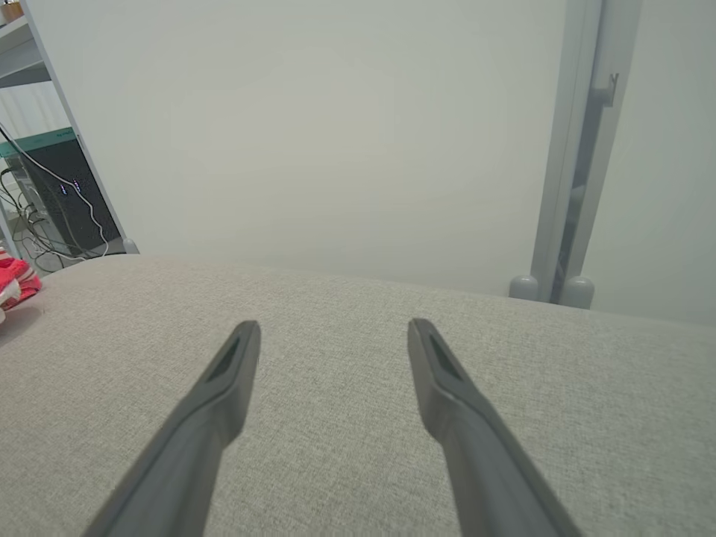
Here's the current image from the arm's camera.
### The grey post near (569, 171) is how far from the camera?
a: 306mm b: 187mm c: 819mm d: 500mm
d

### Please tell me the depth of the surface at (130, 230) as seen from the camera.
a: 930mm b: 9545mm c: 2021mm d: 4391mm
a

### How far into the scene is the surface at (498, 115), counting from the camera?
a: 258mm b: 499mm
b

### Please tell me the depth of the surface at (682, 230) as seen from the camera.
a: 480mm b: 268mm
a

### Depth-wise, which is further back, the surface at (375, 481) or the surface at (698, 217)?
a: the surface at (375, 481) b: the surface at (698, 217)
b

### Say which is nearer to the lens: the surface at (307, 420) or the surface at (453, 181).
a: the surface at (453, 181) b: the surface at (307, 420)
b

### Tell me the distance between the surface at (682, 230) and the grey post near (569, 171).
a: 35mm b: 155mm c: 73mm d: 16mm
b

